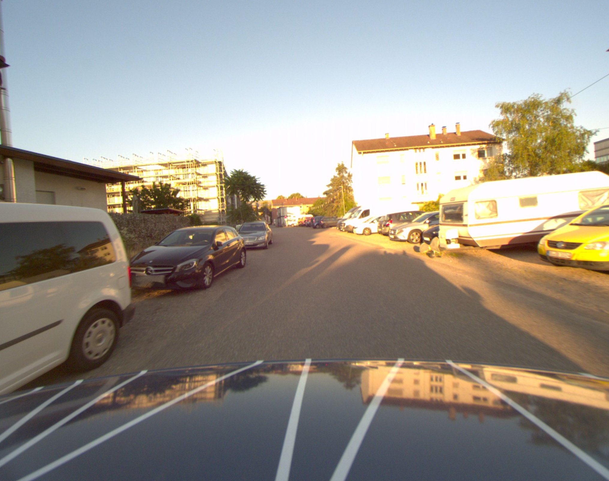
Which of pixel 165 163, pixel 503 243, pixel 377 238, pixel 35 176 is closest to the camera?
pixel 503 243

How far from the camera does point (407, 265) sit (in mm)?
8991

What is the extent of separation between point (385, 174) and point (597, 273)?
3205 cm

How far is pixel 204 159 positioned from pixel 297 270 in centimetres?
4315

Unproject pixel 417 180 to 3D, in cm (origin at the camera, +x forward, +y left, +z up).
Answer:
(3505, -1486, 781)

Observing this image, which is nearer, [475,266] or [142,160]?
[475,266]

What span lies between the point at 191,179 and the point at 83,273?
4542cm

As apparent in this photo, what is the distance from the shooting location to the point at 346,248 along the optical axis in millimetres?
14651

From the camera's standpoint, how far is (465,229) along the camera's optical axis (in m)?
8.56

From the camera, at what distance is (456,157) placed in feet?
123

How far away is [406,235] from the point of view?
13.4 metres

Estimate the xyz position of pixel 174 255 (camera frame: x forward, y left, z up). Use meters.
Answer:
(6.34, 2.96, -0.34)

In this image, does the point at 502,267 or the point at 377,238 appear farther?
the point at 377,238

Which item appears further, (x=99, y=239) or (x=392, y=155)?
(x=392, y=155)

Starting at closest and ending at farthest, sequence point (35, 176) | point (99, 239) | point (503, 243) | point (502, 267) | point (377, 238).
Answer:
point (99, 239) → point (502, 267) → point (503, 243) → point (35, 176) → point (377, 238)

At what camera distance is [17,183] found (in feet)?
27.9

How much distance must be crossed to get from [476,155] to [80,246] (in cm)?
4126

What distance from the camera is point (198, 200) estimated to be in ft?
155

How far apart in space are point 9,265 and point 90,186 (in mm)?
11553

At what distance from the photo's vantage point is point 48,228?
9.17 feet

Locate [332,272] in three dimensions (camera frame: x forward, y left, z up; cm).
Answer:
(841, -86, -97)

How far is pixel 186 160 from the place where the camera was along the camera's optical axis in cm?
4359

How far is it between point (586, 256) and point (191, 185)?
152 feet
